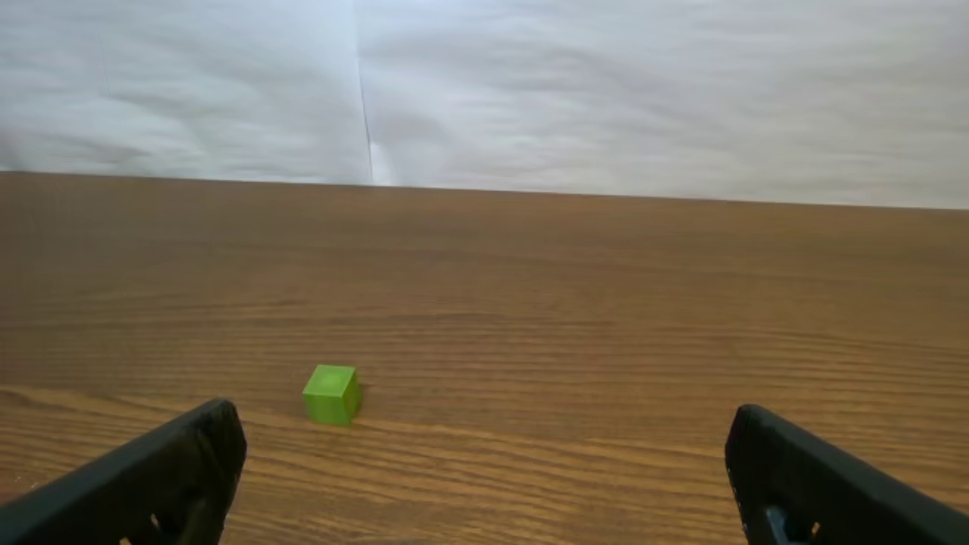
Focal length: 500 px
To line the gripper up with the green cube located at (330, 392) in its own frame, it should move 9.6 centimeters left and 13.3 centimeters down.
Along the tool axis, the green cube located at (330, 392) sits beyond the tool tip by 15.9 centimeters.
